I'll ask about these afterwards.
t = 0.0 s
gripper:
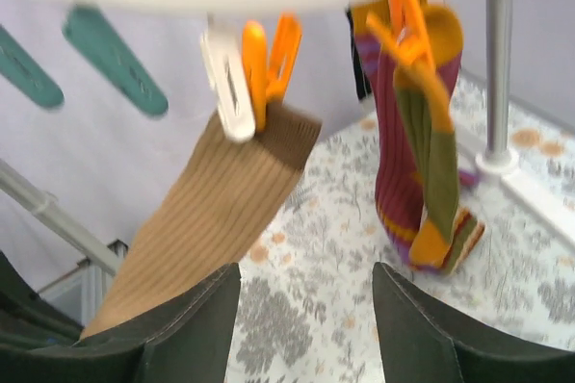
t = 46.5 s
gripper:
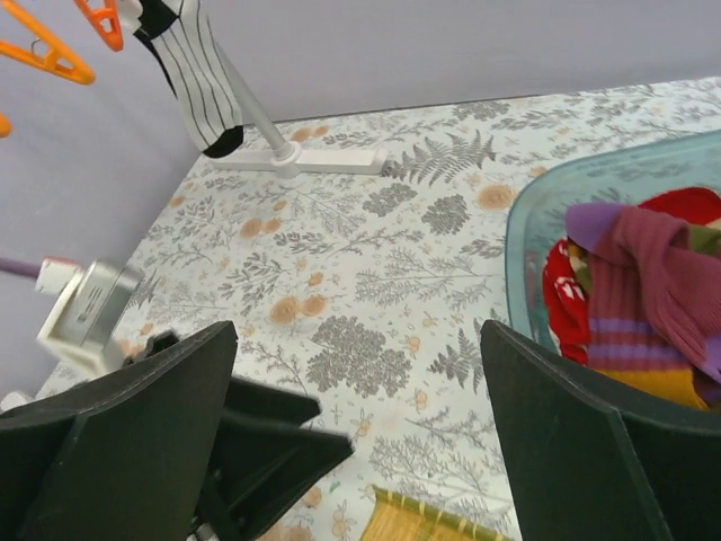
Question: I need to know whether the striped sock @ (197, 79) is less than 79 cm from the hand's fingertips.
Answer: yes

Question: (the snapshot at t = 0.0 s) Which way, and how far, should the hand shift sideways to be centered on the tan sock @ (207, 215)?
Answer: Laterally, the tan sock @ (207, 215) lies away from the gripper tips by 5.8 cm to the left.

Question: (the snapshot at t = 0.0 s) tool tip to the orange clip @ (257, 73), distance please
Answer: Measured from the fingertips, the orange clip @ (257, 73) is 9.7 cm away.

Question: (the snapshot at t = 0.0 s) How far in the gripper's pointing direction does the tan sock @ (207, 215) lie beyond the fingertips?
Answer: Only counting the approach direction, the tan sock @ (207, 215) is forward of the fingertip plane by 6.5 cm.

